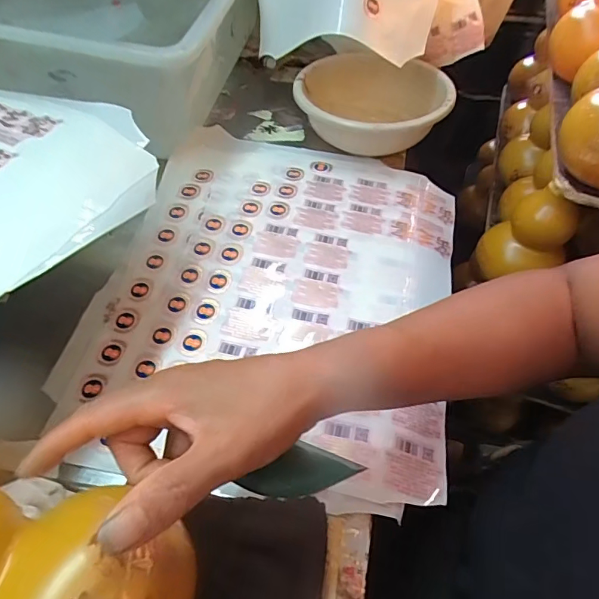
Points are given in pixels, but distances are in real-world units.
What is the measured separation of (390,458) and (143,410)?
19.6 centimetres

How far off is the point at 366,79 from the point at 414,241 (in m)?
0.266

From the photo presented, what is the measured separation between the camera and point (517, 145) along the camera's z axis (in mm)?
678

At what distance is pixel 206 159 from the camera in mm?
536

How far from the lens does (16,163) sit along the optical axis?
0.339 meters

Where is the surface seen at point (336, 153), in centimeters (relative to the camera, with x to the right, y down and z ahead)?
(4.5, -18.0, 56.2)

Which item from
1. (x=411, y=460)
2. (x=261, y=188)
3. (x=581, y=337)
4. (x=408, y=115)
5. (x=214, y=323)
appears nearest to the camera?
(x=581, y=337)

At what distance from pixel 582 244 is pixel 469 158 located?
835mm

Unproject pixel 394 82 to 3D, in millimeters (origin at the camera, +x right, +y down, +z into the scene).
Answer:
(126, -289, 603)

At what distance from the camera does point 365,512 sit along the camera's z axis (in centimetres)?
31.4

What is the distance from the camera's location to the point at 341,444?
0.340 meters

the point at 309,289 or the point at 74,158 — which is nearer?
the point at 74,158

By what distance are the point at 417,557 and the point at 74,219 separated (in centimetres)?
34.2

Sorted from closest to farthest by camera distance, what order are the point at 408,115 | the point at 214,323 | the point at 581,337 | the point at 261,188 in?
the point at 581,337 → the point at 214,323 → the point at 261,188 → the point at 408,115

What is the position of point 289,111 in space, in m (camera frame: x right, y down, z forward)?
(-0.013, -0.256, 0.619)

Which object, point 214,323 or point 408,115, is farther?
point 408,115

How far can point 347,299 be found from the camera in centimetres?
42.7

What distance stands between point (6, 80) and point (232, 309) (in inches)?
13.17

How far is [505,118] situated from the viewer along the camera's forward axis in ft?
2.466

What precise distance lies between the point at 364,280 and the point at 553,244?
0.246 m

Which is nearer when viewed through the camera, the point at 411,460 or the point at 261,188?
the point at 411,460

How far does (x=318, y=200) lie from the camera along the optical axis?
1.659ft

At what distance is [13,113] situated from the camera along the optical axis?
0.376 meters
